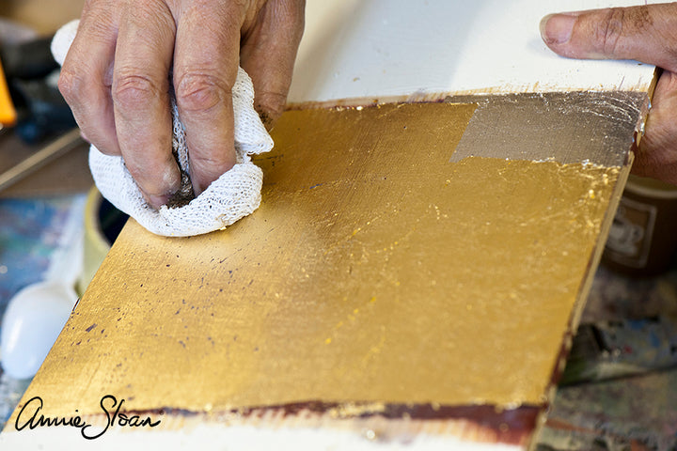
(1) Before I do anything, I need to know how wide the white cloth is. Use a full sentence.
Solution: The width of the white cloth is 9.5 centimetres.
(2) Range to the white cloth? Use a full sentence.
Solution: The white cloth sits 29.8 centimetres from the camera.
